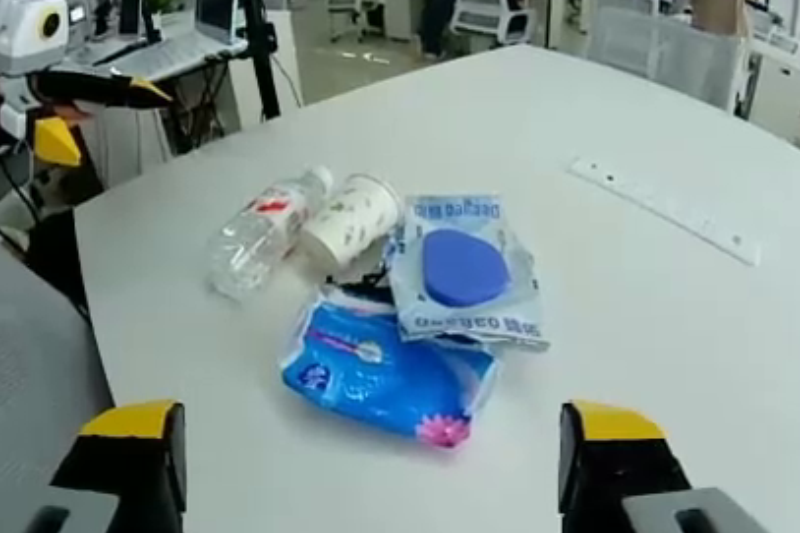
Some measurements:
Judging by the image, how wide do you think the bottle located at (260, 235) is? Use meters.
~0.056 meters
Please report the distance between the lens and the blue tissue pack located at (352, 366). Use meters.
~0.262 meters
Give me the range from the camera to the blue disc located at (462, 268). Use meters.
~0.333 meters
